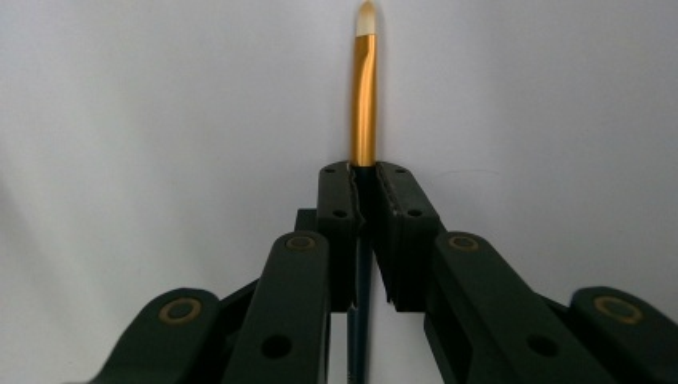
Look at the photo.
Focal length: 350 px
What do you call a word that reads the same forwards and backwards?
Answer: A word that reads the same in both directions is called a palindrome.
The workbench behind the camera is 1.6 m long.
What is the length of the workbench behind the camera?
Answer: The workbench is 1.6 m long.
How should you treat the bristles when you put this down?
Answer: Gently, without bending them.
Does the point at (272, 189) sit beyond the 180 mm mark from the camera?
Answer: no
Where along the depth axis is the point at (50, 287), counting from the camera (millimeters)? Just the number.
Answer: 126
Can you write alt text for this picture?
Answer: A black robotic gripper holds a slim paintbrush upright in the frame against a plain pale surface.
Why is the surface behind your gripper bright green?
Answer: It isn't green; it's pale grey-white.
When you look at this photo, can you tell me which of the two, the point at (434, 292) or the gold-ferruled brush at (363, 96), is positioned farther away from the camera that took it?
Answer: gold-ferruled brush at (363, 96)
